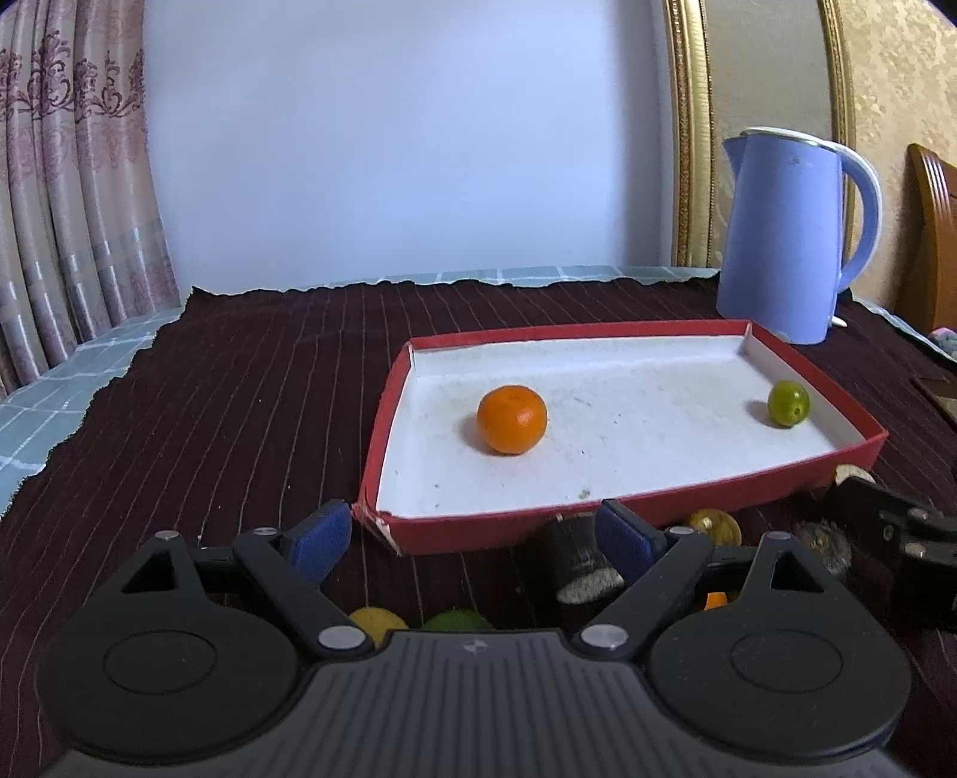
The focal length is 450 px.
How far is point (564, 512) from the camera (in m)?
0.186
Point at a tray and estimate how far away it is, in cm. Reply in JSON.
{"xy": [659, 422], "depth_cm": 28.7}
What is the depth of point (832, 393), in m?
0.255
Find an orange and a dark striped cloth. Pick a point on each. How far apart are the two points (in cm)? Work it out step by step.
Orange: pixel (513, 414), depth ≈ 25.7 cm
Dark striped cloth: pixel (240, 422), depth ≈ 32.0 cm
Gap across the image ≈ 20.8 cm
Depth gap = 32.0 - 25.7 = 6.3 cm
Total distance = √(gap across the image² + depth gap²) = √(20.8² + 6.3²) = 21.7 cm
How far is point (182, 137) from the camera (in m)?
0.788
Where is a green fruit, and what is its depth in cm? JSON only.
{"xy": [789, 401], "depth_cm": 25.5}
